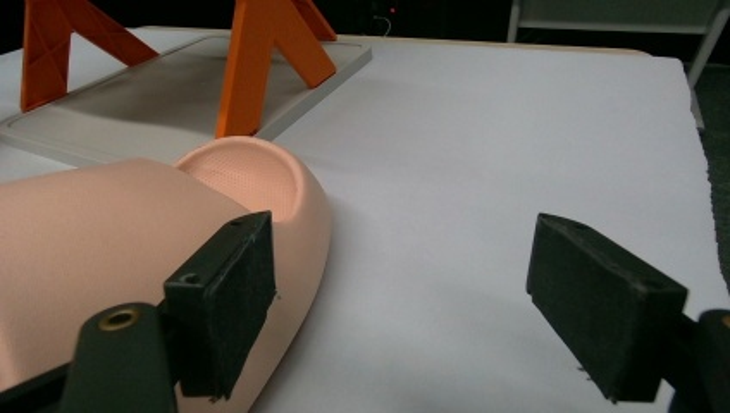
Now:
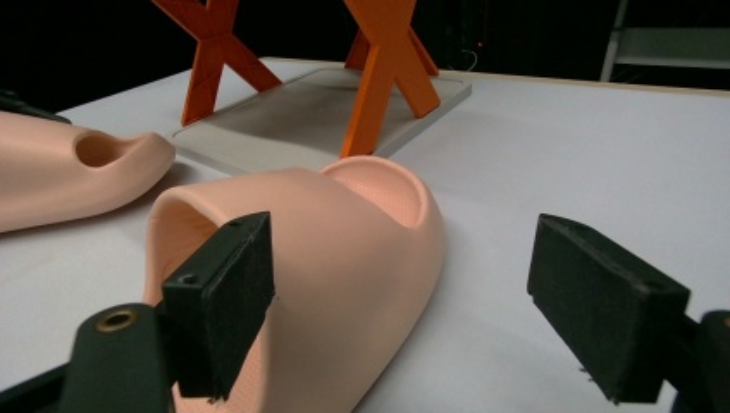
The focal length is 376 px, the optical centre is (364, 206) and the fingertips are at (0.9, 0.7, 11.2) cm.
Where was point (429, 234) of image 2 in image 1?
[307, 225]
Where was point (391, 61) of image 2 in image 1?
[266, 22]
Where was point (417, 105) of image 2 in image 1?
[308, 74]
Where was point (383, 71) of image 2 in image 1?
[256, 34]
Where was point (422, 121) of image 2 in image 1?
[316, 91]
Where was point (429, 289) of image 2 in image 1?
[313, 288]
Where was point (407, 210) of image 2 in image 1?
[284, 198]
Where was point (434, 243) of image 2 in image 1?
[316, 234]
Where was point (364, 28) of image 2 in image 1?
out of view
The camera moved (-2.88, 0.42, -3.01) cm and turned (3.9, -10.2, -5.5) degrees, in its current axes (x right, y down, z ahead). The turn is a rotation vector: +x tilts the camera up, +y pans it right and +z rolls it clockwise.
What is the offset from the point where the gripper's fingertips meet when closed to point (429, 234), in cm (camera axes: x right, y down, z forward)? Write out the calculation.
In image 1: (307, 225)
Lens distortion: small
Without the rotation = (307, 225) rotated by (-3.9, 10.2, 5.5) degrees = (371, 248)
Shift in x = 371 - 429 = -58 px
Pixels from centre = 371 - 364 = 7 px
Depth = (focal length · move right - pixels from centre · move ahead) / shift = (376 · (-2.88) - 7 · (-3.01)) / (-58) = (-1082.88 - (-21.07)) / (-58) = -1061.81 / (-58) = 18.3 cm
Right of the camera = (x - centre x) · depth / focal length = (429 - 364) · 18.3 / 376 = 3.2 cm
Down from the camera = (y - centre y) · depth / focal length = (234 - 206) · 18.3 / 376 = 1.4 cm
From the fingertips = (right, down, depth) - fingertips = (3.2, 1.4, 18.3) - (0.9, 0.7, 11.2) = (2.3, 0.7, 7.1) cm
Between the fingers? no
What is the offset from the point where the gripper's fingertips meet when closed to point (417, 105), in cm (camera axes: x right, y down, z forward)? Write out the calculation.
In image 1: (308, 74)
Lens distortion: small
Without the rotation = (308, 74) rotated by (-3.9, 10.2, 5.5) degrees = (387, 102)
Shift in x = 387 - 417 = -30 px
Pixels from centre = 387 - 364 = 23 px
Depth = (focal length · move right - pixels from centre · move ahead) / shift = (376 · (-2.88) - 23 · (-3.01)) / (-30) = (-1082.88 - (-69.23)) / (-30) = -1013.65 / (-30) = 33.8 cm
Right of the camera = (x - centre x) · depth / focal length = (417 - 364) · 33.8 / 376 = 4.8 cm
Down from the camera = (y - centre y) · depth / focal length = (105 - 206) · 33.8 / 376 = -9.1 cm
From the fingertips = (right, down, depth) - fingertips = (4.8, -9.1, 33.8) - (0.9, 0.7, 11.2) = (3.9, -9.8, 22.6) cm
Between the fingers? no
